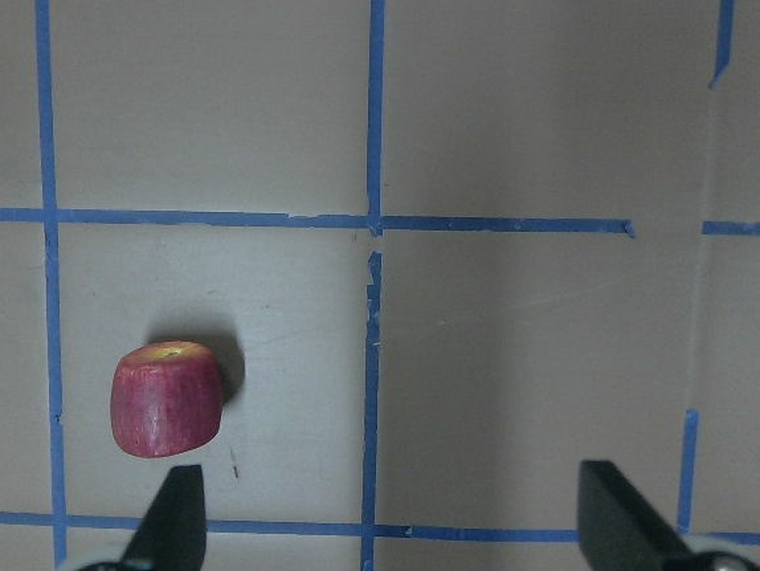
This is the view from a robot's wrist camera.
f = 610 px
1. On which side of the red apple, right or left as the camera sees it, should a brace go so it doesn't tip when the gripper pulls it sideways?
right
2. Turning the picture 90 degrees clockwise into portrait, which half would hold the red apple, the bottom or top?
top
